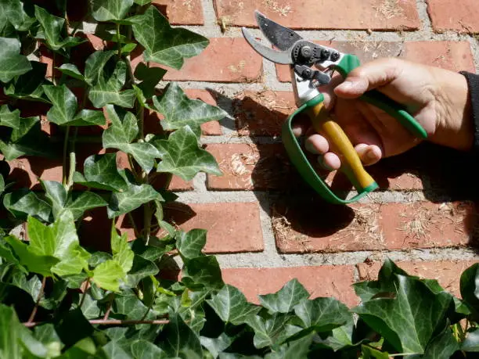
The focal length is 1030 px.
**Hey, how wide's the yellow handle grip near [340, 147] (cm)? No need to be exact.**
It's about 2 cm across.

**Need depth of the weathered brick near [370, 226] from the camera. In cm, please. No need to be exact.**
Around 106 cm.

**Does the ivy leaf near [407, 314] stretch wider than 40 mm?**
Yes

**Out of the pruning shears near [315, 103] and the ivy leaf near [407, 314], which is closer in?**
It's the ivy leaf.

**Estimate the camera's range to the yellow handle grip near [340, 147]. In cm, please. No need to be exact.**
105 cm, roughly.

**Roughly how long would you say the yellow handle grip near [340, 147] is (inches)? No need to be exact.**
4 in end to end.

